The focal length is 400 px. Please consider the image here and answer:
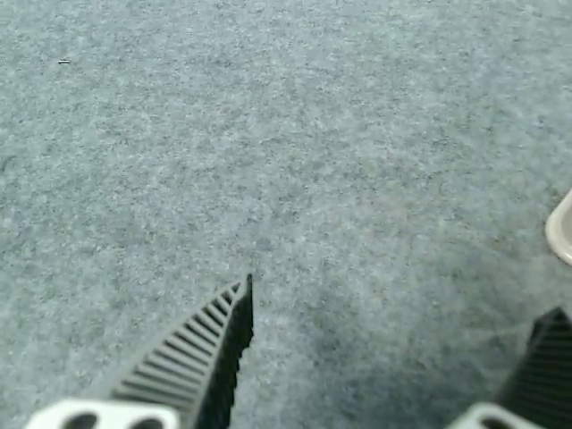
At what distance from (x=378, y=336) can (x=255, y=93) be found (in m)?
0.17

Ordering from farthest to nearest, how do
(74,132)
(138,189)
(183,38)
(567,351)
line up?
(183,38), (74,132), (138,189), (567,351)

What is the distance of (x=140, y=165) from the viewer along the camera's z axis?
243 mm

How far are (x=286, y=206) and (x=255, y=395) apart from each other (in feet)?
0.31

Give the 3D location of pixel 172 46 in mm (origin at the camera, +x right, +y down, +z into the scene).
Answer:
(-84, -126, 304)

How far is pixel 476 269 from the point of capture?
0.614 feet

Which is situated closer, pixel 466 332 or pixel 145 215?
pixel 466 332

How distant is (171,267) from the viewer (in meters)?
0.20

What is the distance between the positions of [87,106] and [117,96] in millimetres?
21

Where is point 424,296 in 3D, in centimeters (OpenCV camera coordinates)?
(6.3, 3.7, 18.3)

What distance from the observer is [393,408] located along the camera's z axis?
160mm

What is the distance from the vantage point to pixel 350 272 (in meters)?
0.19

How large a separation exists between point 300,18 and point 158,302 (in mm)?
233

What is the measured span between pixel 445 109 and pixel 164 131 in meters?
0.17

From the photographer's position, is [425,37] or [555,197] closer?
[555,197]

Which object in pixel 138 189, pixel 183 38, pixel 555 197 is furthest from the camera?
pixel 183 38

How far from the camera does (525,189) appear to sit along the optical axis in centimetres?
20.8

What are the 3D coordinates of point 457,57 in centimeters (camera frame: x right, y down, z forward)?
(11.4, -10.4, 26.8)

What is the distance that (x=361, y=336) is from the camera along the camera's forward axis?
17.6 cm

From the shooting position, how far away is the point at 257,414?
0.16 m

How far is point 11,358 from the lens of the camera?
187mm

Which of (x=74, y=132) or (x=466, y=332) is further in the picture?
(x=74, y=132)
